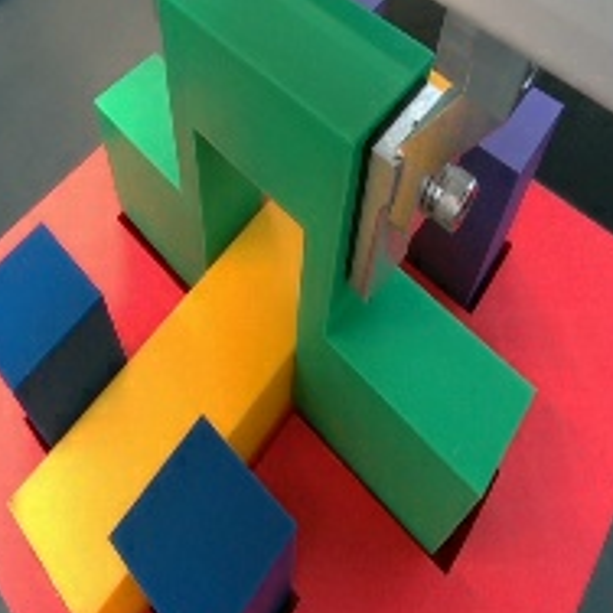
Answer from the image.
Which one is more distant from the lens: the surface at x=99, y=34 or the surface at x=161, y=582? the surface at x=99, y=34
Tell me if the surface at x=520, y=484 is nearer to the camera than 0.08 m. no
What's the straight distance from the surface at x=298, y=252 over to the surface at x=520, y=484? 0.093 m
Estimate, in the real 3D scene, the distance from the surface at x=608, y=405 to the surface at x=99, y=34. 0.346 m
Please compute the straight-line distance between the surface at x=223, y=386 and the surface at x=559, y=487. 0.114 m
